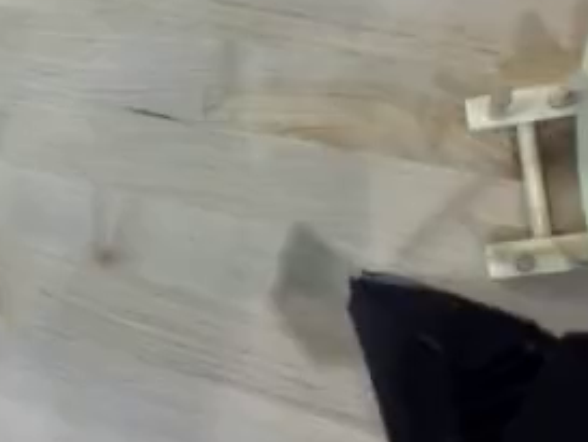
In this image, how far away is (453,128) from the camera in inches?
15.57

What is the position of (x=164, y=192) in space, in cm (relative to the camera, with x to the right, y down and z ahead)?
(-7.1, -1.6, 42.8)

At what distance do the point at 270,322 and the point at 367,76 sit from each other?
0.440ft

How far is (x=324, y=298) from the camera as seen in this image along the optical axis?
0.410m

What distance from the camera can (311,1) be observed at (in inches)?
16.14

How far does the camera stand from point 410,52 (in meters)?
0.399

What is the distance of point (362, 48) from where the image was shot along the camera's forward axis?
15.92 inches

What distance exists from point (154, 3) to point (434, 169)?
174 millimetres

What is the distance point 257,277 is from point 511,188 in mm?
130

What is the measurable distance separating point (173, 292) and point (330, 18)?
0.165 m

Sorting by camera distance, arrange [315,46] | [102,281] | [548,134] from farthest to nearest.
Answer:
[102,281], [315,46], [548,134]

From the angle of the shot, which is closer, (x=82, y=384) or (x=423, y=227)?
(x=423, y=227)

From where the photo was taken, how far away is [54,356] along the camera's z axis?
444 mm

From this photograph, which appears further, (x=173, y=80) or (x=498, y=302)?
(x=173, y=80)

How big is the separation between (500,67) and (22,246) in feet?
0.902

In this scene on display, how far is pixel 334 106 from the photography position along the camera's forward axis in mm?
407

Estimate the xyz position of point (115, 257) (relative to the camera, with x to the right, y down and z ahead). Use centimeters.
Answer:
(-10.1, 2.1, 43.5)

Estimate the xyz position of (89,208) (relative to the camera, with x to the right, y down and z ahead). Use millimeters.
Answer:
(-117, -8, 438)

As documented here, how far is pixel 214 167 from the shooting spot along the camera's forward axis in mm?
422

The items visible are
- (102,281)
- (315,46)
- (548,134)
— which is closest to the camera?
(548,134)

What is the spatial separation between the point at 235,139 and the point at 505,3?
14.3 centimetres

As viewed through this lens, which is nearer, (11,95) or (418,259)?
(418,259)

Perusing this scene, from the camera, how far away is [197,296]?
42.5 centimetres
